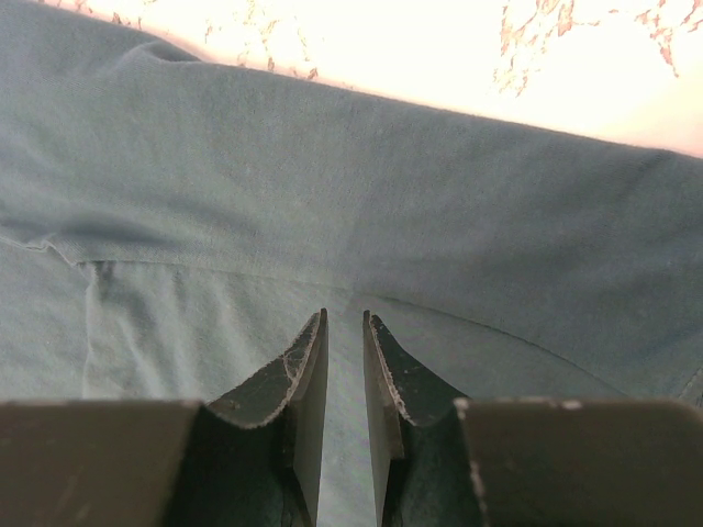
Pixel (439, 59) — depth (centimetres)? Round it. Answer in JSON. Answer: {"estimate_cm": 15}
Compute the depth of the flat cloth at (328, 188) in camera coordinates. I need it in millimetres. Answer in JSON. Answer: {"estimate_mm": 165}
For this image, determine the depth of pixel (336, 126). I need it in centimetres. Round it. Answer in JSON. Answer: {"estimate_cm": 16}
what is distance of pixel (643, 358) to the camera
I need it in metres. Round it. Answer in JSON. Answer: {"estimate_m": 0.15}
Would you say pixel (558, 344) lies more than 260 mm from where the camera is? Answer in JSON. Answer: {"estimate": false}
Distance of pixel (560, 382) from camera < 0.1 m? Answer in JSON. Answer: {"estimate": false}
